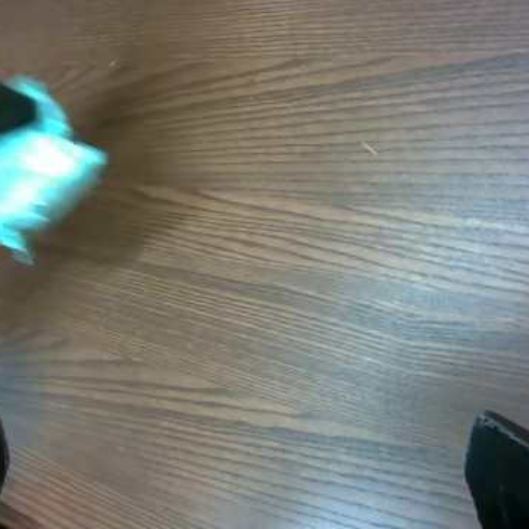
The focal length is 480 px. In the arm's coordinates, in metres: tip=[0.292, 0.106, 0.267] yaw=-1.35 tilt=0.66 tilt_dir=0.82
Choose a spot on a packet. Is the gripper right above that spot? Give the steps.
Packet: pixel (27, 174)
Where the gripper would land: (388, 346)
Error right in the picture ≈ -0.201 m
Error up in the picture ≈ 0.111 m
Picture right, in the arm's axes = (cos(yaw), sin(yaw)) = (cos(-1.35), sin(-1.35)) = (0.219, -0.976)
Picture up, in the arm's axes = (-sin(yaw), cos(yaw)) = (0.976, 0.219)
Move = error right × picture right + error up × picture up = -0.201 × (0.219, -0.976) + 0.111 × (0.976, 0.219) = (0.064, 0.220) m
Target = tip + move = (0.292, 0.106) + (0.064, 0.220) = (0.356, 0.326) m
Length of the move = √(0.064² + 0.220²) = 0.229 m
Lined up (within 0.02 m)? 0.229 ≥ 0.02, so no
